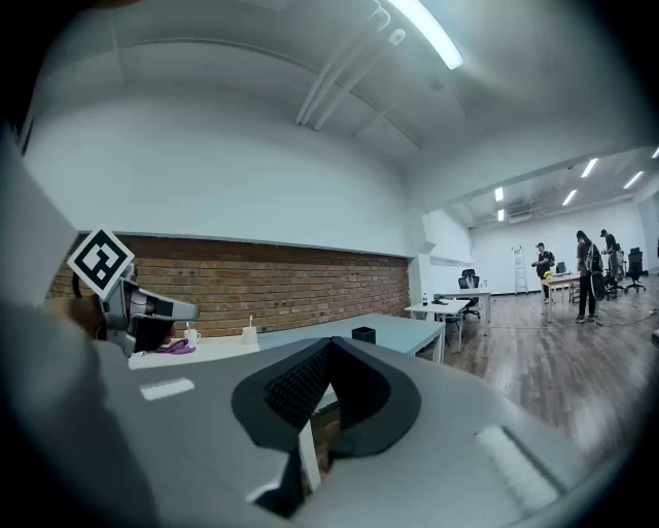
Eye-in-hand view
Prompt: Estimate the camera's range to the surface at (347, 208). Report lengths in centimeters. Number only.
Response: 145.9

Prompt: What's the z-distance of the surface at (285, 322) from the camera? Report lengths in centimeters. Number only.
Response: 113.7

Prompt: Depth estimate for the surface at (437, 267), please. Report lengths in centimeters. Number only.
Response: 263.3

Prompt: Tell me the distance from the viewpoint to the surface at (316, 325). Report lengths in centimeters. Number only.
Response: 124.1

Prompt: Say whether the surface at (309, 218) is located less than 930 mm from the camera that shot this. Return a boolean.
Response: False

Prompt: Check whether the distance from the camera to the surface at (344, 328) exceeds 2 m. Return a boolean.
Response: False

